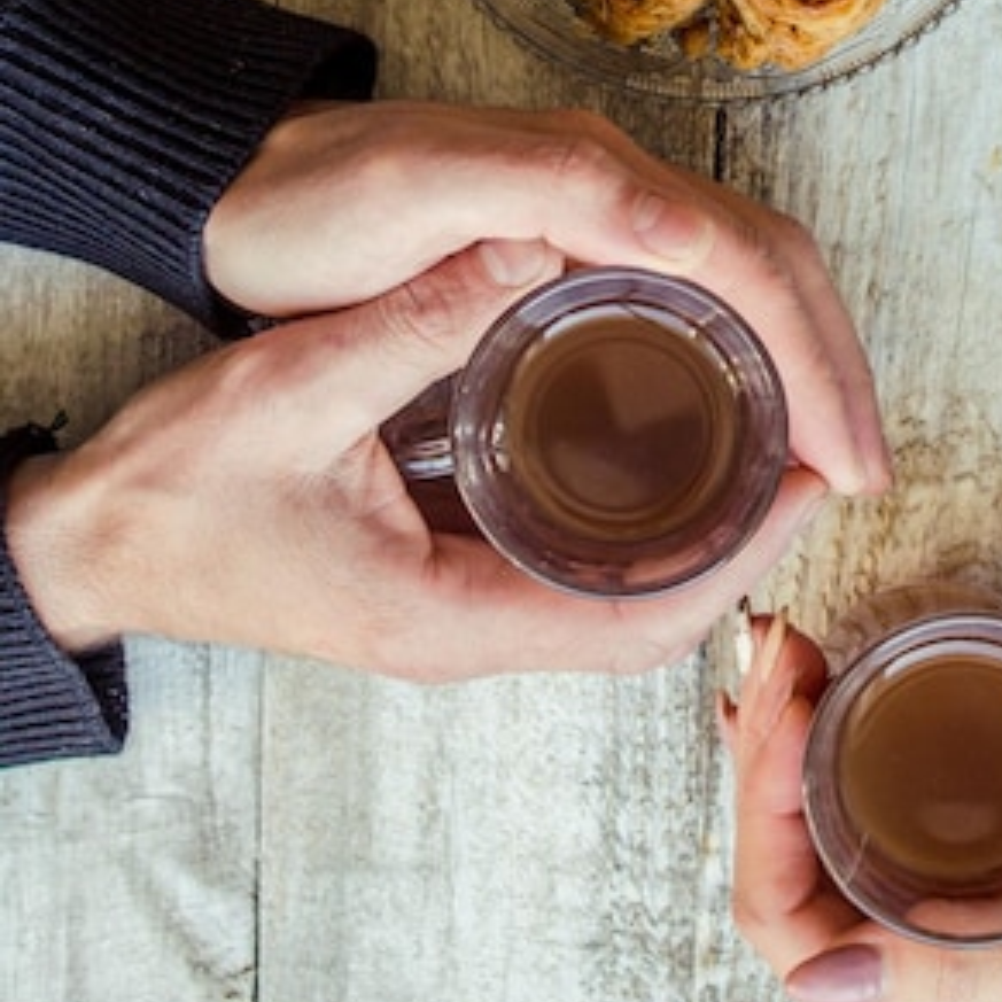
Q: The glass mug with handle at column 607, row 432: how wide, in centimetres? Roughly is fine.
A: 8 centimetres
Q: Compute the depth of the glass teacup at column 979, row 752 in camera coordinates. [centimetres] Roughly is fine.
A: 86 centimetres
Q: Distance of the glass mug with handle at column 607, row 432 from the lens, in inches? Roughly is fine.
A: 34 inches
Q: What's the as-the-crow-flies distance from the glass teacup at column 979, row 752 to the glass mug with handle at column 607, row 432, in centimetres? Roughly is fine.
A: 12 centimetres
